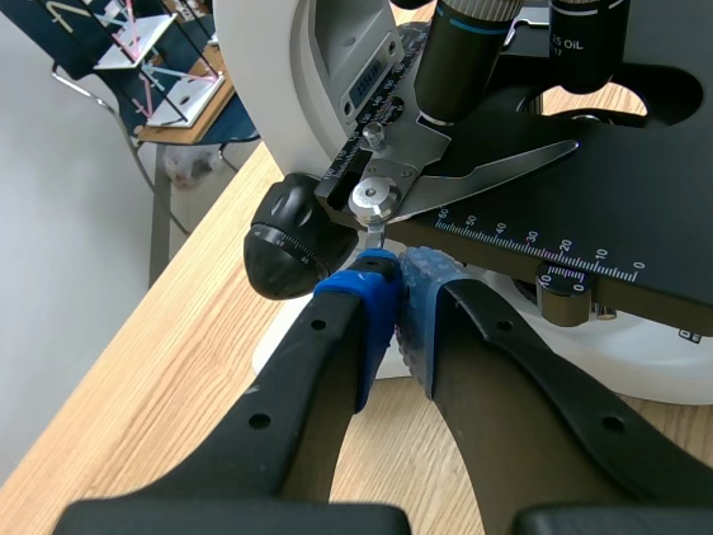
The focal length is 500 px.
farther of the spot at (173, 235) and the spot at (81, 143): The spot at (173, 235)
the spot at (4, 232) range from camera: 110.9 cm
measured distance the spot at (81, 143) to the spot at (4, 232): 33.1 cm
